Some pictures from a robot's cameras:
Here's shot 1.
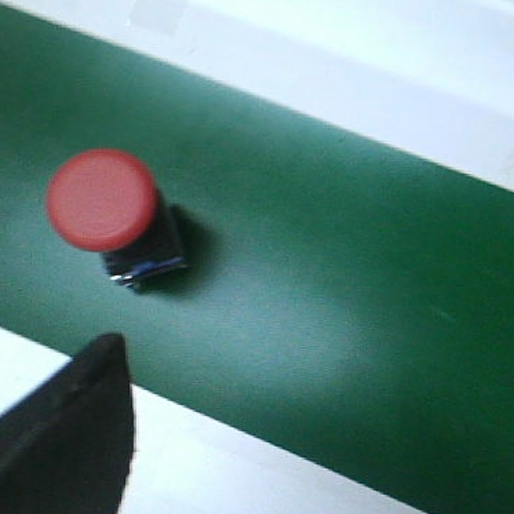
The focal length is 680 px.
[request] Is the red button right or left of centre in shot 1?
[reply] Left.
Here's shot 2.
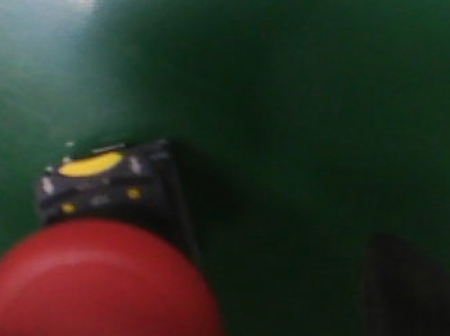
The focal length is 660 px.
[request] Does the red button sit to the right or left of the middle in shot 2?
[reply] Left.
